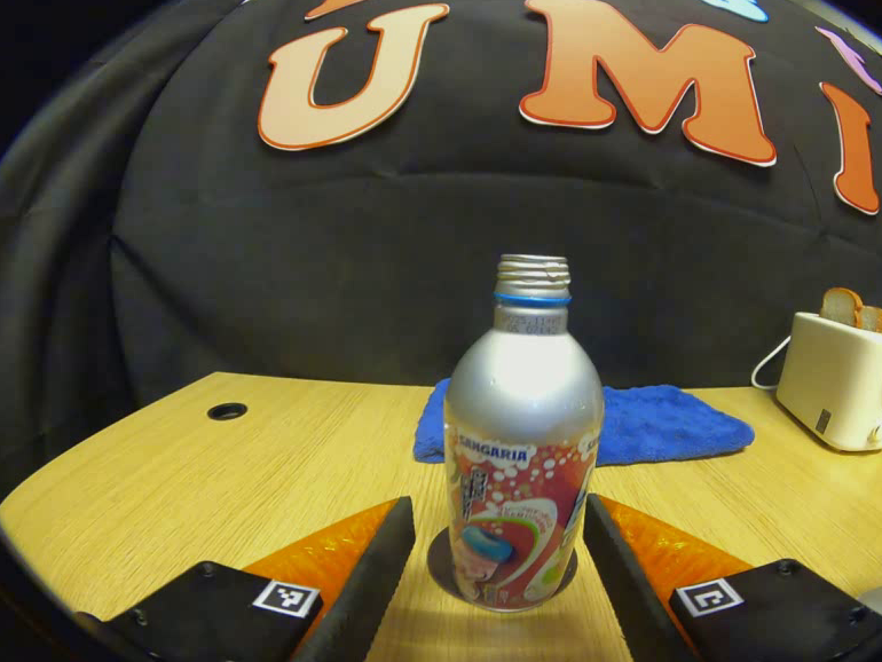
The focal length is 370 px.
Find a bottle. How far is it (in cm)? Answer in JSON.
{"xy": [524, 394], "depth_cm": 10.6}
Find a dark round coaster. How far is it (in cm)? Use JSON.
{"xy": [438, 558], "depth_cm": 18.2}
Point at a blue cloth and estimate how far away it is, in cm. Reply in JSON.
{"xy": [661, 426], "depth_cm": 32.1}
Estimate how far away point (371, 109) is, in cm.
33.9
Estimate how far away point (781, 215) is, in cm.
36.3
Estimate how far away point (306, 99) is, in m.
0.33
